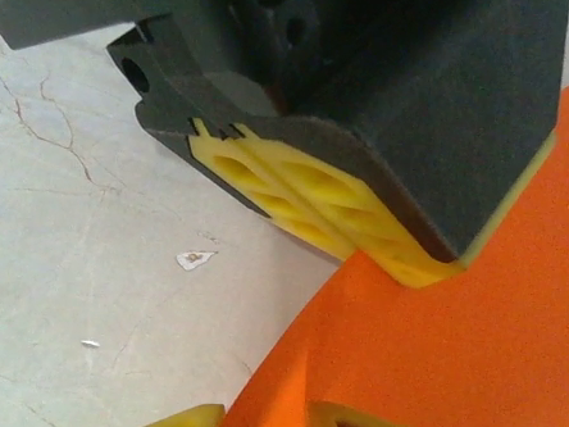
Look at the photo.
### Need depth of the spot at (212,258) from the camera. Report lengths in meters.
The depth is 0.142m.

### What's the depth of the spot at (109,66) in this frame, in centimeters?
It's about 15.9cm away.

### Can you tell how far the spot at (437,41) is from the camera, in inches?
Estimated at 2.5in.

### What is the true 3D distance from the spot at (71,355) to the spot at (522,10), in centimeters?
Roughly 11.7cm in a straight line.

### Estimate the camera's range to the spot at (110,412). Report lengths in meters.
Maybe 0.118m.

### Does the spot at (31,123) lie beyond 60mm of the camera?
yep

